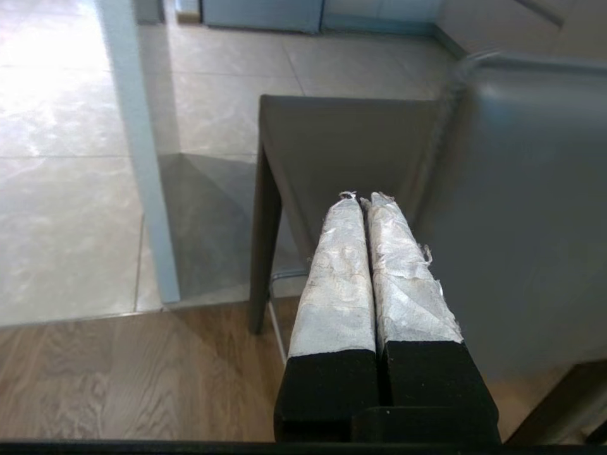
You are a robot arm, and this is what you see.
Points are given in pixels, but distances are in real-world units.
The estimated distance from the spot at pixel column 390, row 83 to the spot at pixel column 386, row 133 is 5.3 feet.
Between the spot at pixel column 348, row 63 and the spot at pixel column 600, row 345, the one lying at greater depth is the spot at pixel column 348, row 63.
Straight-line distance, the spot at pixel column 430, row 23 to the spot at pixel column 207, row 91: 5.1 feet.
Along the camera's viewing axis, the spot at pixel column 390, row 83 is 6.5 feet out.
The distance from the camera to the spot at pixel column 207, row 91 is 5.5 feet.
Of the spot at pixel column 2, row 126 and the spot at pixel column 386, row 133, the one nearer the lens is the spot at pixel column 386, row 133.
From where the picture was taken, the spot at pixel column 430, row 23 is about 8.0 feet away.
